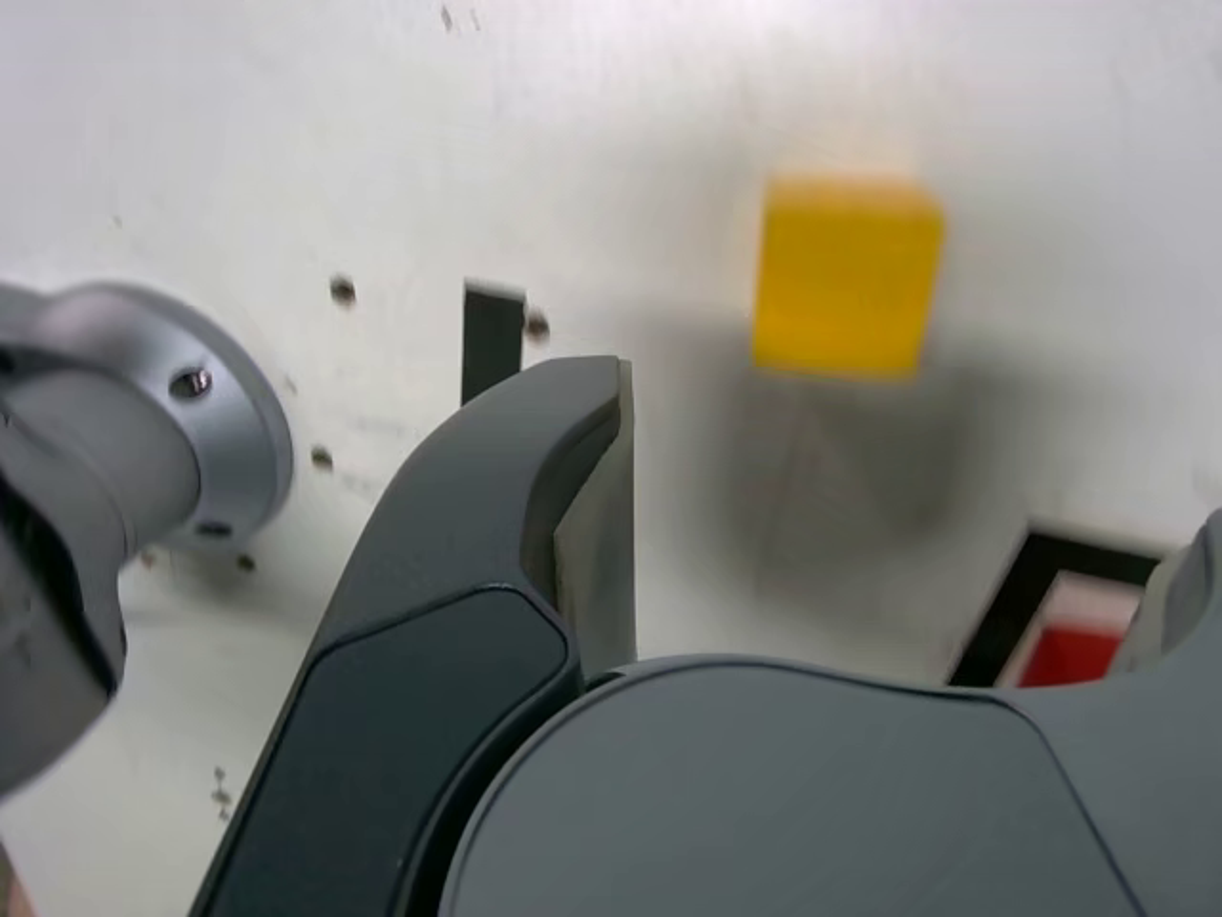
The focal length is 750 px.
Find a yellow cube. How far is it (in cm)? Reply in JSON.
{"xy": [850, 243], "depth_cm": 16.6}
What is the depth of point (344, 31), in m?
0.201
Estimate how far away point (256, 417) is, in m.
0.255
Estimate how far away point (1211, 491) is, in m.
0.222
